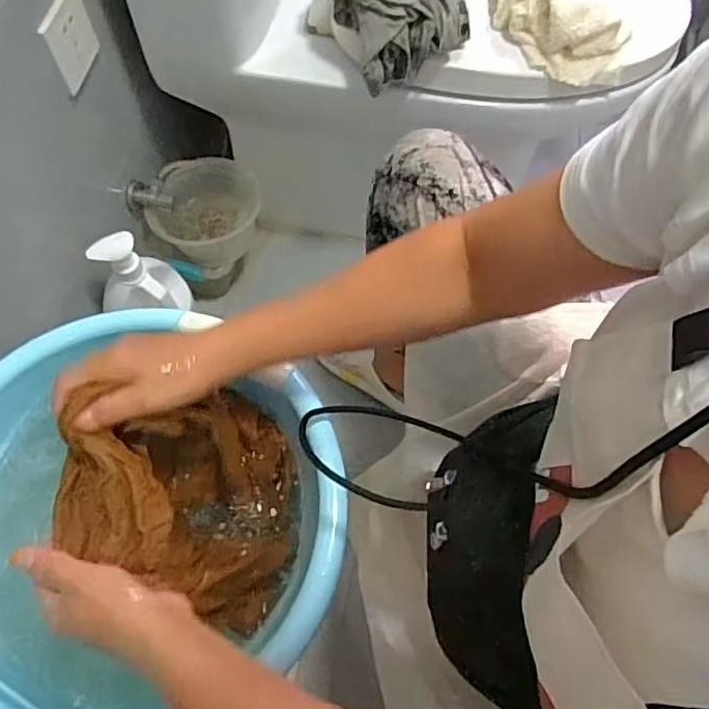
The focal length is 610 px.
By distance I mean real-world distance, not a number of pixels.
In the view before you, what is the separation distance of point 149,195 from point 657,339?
2.641 ft

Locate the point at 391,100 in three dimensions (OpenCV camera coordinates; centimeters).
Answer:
(4.6, -32.7, 77.6)

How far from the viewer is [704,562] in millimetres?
228

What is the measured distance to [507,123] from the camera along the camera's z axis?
2.670 feet

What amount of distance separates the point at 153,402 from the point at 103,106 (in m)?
0.56

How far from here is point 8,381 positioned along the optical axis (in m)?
0.52

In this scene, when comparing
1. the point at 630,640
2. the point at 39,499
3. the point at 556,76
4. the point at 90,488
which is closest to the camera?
the point at 630,640

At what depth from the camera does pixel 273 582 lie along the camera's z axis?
1.740 ft

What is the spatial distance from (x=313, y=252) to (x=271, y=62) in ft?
1.22

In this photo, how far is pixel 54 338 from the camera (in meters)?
0.54

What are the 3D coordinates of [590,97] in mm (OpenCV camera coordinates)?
(295, -323, 767)

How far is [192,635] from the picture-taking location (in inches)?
15.07

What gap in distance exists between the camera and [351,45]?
751mm

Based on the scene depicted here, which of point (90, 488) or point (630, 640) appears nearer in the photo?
point (630, 640)

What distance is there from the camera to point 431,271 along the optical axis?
0.42m

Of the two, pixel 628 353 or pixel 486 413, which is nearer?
pixel 628 353

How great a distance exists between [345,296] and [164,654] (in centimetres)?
25.8

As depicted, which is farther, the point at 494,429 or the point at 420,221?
the point at 420,221

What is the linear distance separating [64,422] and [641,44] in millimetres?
792

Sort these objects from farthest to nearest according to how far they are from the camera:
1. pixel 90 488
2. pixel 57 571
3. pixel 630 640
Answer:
pixel 90 488 > pixel 57 571 > pixel 630 640

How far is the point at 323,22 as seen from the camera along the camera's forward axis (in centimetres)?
80.1

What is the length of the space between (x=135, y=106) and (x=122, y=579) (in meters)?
0.67

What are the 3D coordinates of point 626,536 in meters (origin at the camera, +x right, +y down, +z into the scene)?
(0.121, 0.081, 0.279)
